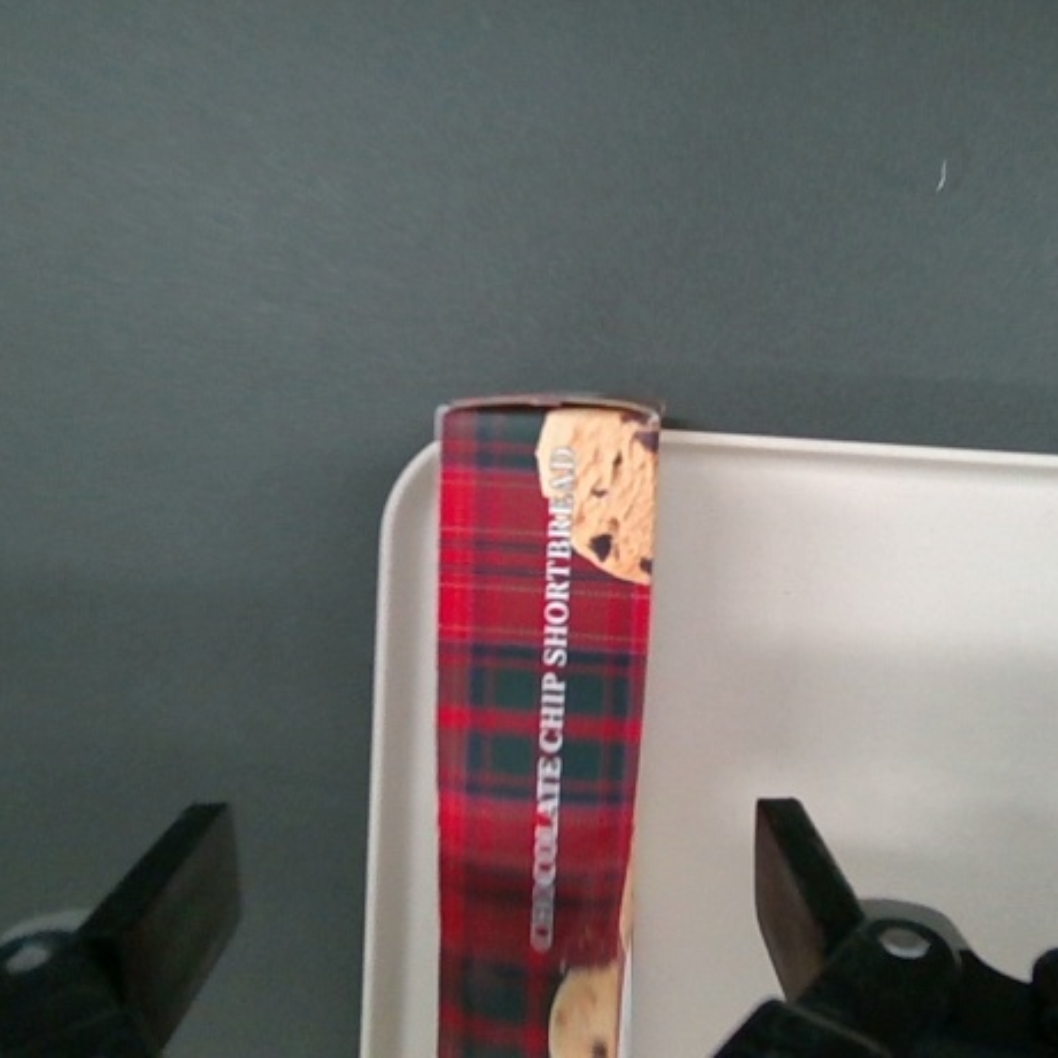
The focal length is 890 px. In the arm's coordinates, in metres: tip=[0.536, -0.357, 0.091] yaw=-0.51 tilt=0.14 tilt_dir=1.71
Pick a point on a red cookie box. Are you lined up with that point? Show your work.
Red cookie box: at (545, 740)
Going straight down, the gripper lands at: (489, 804)
Offset right in the image ≈ 0.011 m
Offset up in the image ≈ 0.014 m
Image right, in the arm's axes = (cos(yaw), sin(yaw)) = (cos(-0.51), sin(-0.51)) = (0.873, -0.488)
Image up, in the arm's axes = (-sin(yaw), cos(yaw)) = (0.488, 0.873)
Move = offset right · image right + offset up · image up = 0.011 · (0.873, -0.488) + 0.014 · (0.488, 0.873) = (0.016, 0.007) m
New position = tip + move = (0.536, -0.357) + (0.016, 0.007) = (0.552, -0.350) m
Distance to move = √(0.016² + 0.007²) = 0.017 m
Lined up (within 0.02 m)? 0.017 < 0.02, so yes
